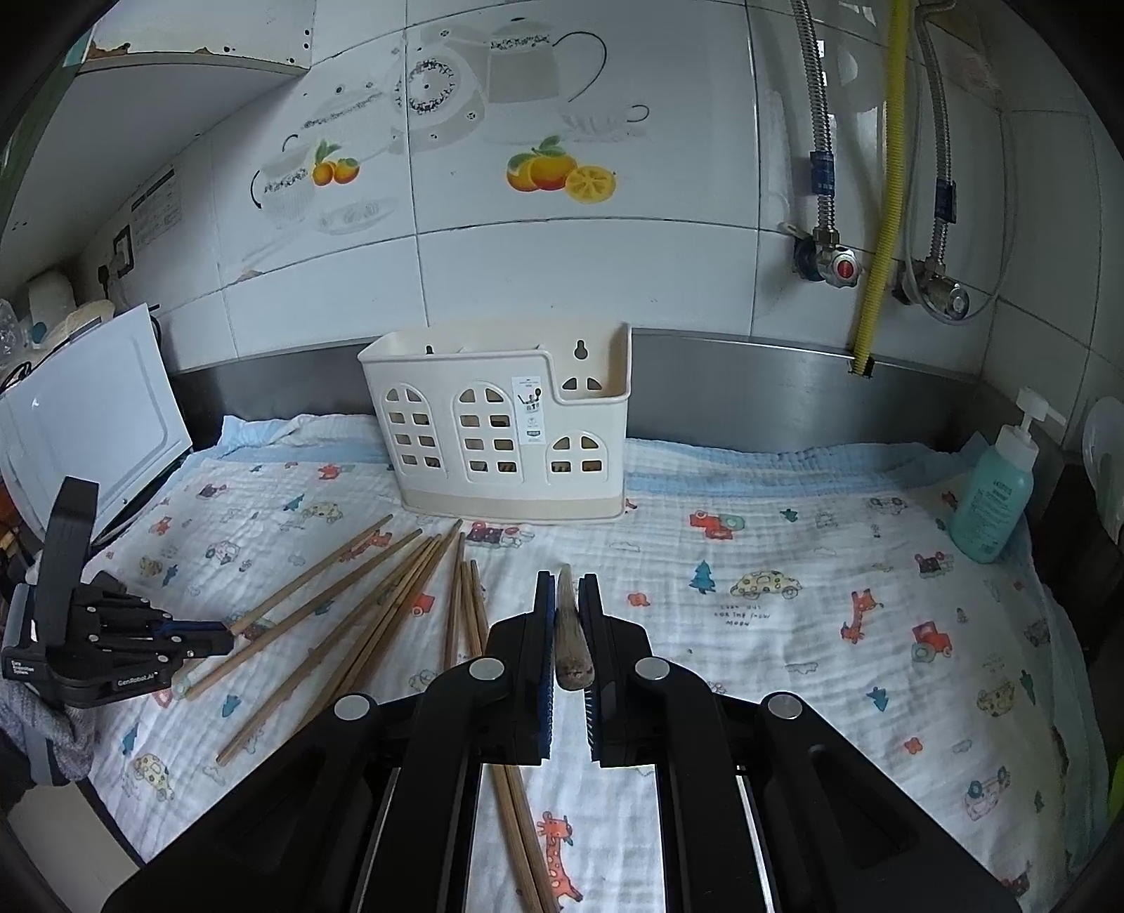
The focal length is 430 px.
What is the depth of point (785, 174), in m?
0.279
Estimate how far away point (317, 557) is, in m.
0.309
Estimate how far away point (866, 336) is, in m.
0.331
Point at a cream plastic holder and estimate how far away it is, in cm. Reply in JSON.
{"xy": [501, 420], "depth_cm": 28.9}
